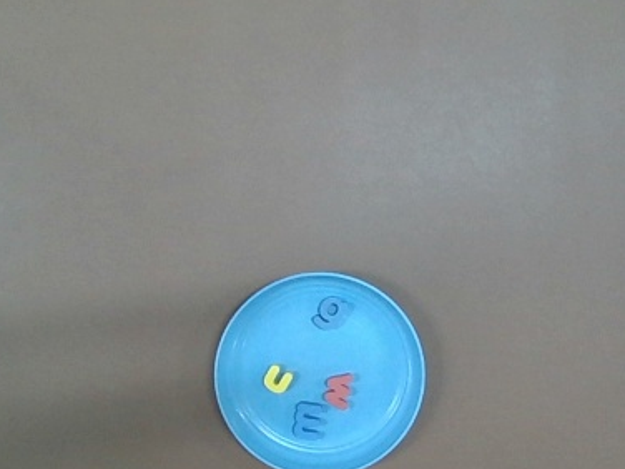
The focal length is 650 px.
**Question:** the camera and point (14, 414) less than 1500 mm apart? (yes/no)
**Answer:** yes

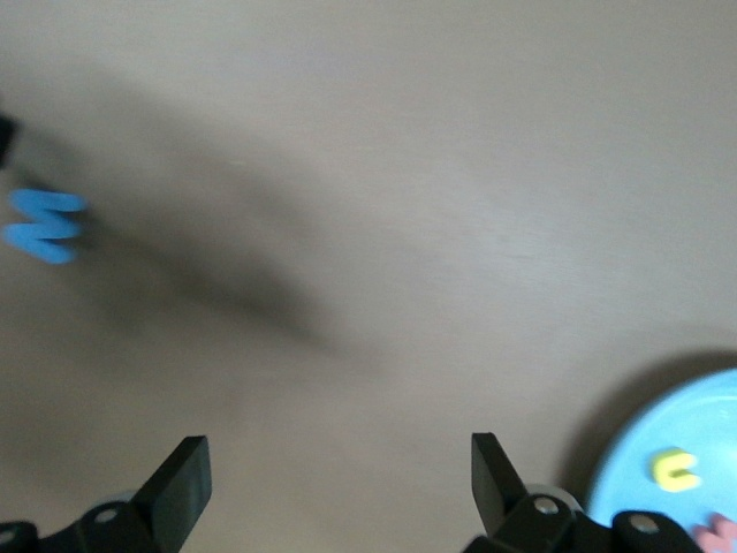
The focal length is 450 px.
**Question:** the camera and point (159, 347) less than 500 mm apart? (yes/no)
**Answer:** yes

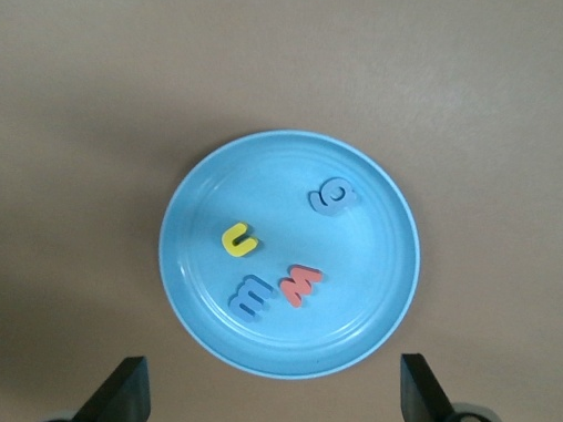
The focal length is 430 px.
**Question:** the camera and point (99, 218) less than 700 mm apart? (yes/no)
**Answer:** yes

